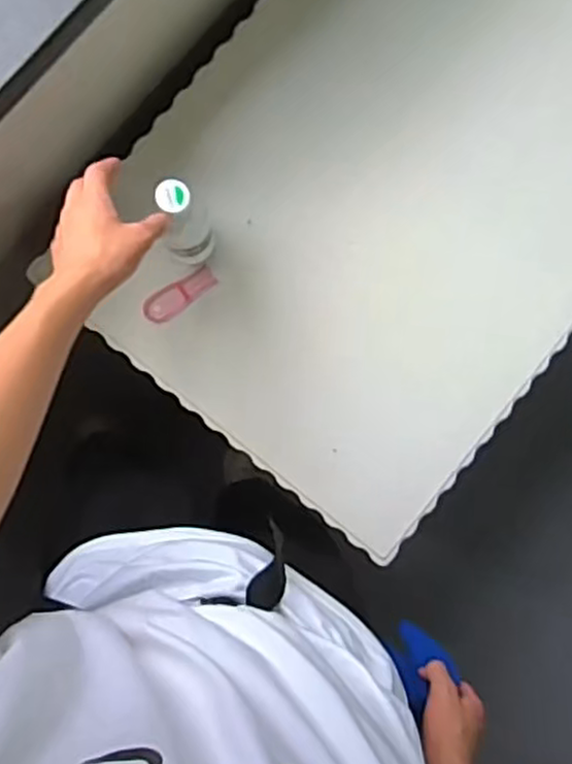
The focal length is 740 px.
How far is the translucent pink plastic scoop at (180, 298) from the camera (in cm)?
91.6
